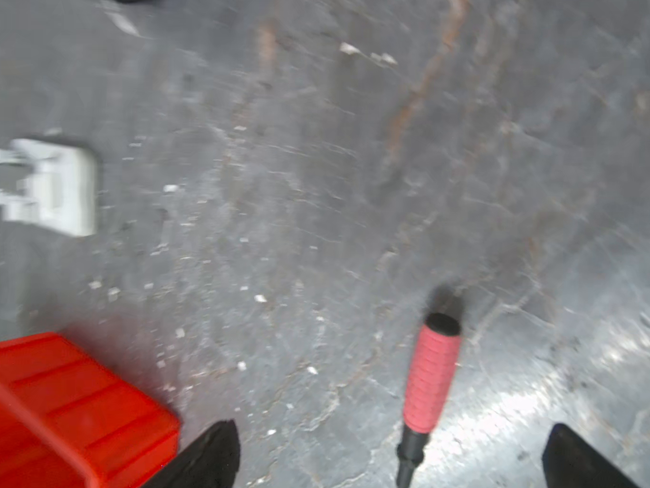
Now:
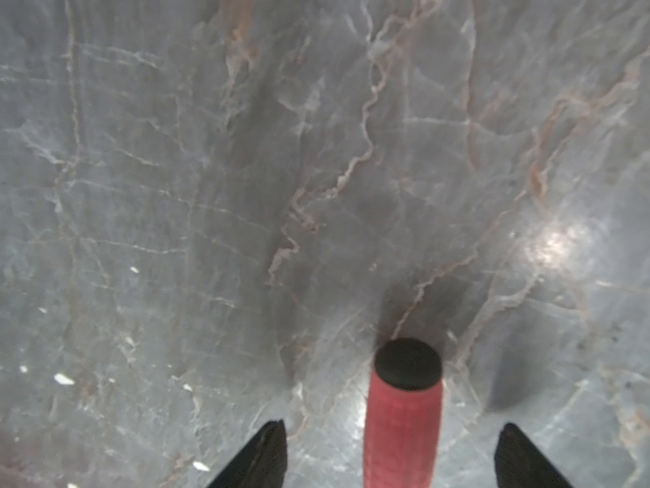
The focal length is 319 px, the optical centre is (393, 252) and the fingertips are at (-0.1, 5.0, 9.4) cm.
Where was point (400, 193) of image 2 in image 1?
[456, 234]
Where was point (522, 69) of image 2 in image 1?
[529, 183]
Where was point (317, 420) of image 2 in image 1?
[384, 357]
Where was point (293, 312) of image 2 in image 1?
[386, 287]
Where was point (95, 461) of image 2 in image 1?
[259, 351]
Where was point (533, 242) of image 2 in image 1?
[528, 276]
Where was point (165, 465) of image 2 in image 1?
[293, 364]
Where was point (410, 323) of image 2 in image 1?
[450, 308]
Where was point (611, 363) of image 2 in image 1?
[572, 365]
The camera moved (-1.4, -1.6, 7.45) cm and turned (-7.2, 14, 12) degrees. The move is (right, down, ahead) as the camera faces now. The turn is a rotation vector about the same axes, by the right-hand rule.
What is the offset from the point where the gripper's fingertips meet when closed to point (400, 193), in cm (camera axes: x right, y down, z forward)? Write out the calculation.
In image 1: (456, 234)
Lens distortion: small
Corrected for the turn = (456, 234) rotated by (7.2, -14, -12) degrees = (369, 189)
Parallax in x = 369 - 400 = -31 px
Pixels from centre = 369 - 393 = -24 px
Depth = (focal length * move right - pixels from centre * move ahead) / parallax = (319 * (-1.4) - (-24) * 7.45) / (-31) = (-446.6 - (-178.8)) / (-31) = -267.8 / (-31) = 8.6 cm
Right of the camera = (x - centre x) * depth / focal length = (400 - 393) * 8.6 / 319 = 0.2 cm
Down from the camera = (y - centre y) * depth / focal length = (193 - 252) * 8.6 / 319 = -1.6 cm
Offset = (right, down, depth) - fingertips = (0.2, -1.6, 8.6) - (-0.1, 5.0, 9.4) = (0.3, -6.6, -0.8) cm
Between the fingers? no
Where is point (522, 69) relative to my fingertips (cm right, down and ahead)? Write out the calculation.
In image 1: (529, 183)
Lens distortion: small
Corrected for the turn = (529, 183) rotated by (7.2, -14, -12) degrees = (427, 127)
Parallax in x = 427 - 522 = -95 px
Pixels from centre = 427 - 393 = 34 px
Depth = (focal length * move right - pixels from centre * move ahead) / parallax = (319 * (-1.4) - 34 * 7.45) / (-95) = (-446.6 - 253.3) / (-95) = -699.9 / (-95) = 7.4 cm
Right of the camera ≈ 3.0 cm
Down from the camera ≈ -4.0 cm
Offset = (right, down, depth) - fingertips = (3.0, -4.0, 7.4) - (-0.1, 5.0, 9.4) = (3.1, -9.0, -2.0) cm
Between the fingers? no
